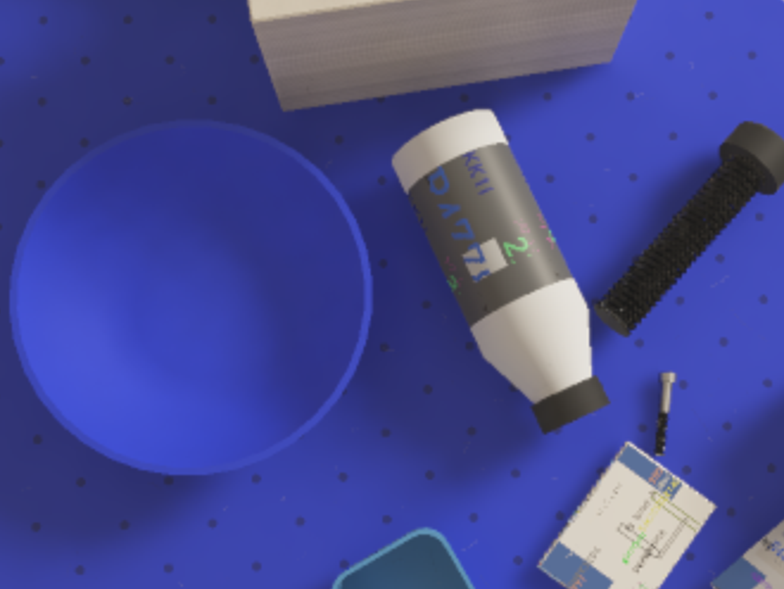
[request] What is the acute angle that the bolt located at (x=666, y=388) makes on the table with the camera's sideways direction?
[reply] Approximately 83 degrees.
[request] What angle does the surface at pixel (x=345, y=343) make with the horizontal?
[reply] Approximately 55 degrees.
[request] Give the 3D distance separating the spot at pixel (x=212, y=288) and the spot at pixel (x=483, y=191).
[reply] Approximately 124 mm.
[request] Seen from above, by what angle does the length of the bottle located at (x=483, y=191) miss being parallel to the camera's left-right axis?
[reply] Approximately 65 degrees.
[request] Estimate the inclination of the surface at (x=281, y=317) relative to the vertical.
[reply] Approximately 90 degrees.
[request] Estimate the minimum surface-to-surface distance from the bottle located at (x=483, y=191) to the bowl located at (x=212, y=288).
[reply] Approximately 26 mm.
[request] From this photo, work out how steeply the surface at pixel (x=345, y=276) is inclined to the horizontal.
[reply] Approximately 54 degrees.
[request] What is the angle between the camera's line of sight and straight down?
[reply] Approximately 10 degrees.
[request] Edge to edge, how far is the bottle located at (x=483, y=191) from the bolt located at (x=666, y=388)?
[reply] Approximately 27 mm.
